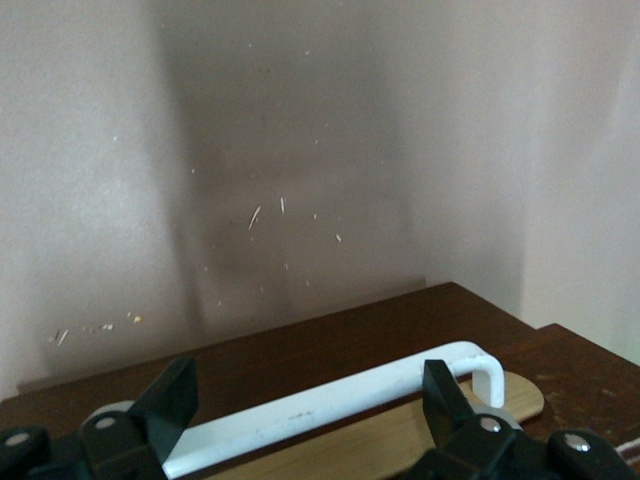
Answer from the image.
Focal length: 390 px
I'd like the distance from the camera to the white handle near (330, 404). In millimetres, please. No need to be exact.
152 millimetres
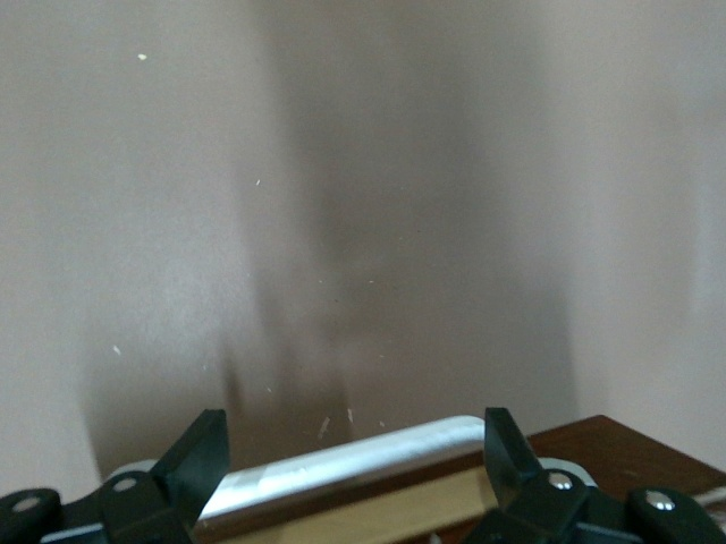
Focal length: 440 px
I'd like the distance from the camera to the spot at (503, 190). In millimetres, please. No need to be exact.
339 millimetres
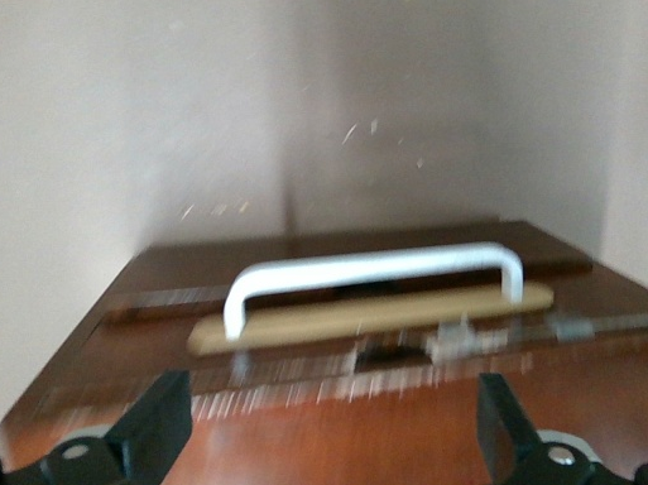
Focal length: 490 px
I'd like the distance from the camera to the thin pale strip near (372, 316). In millimetres, please. No need to be exact.
261 millimetres
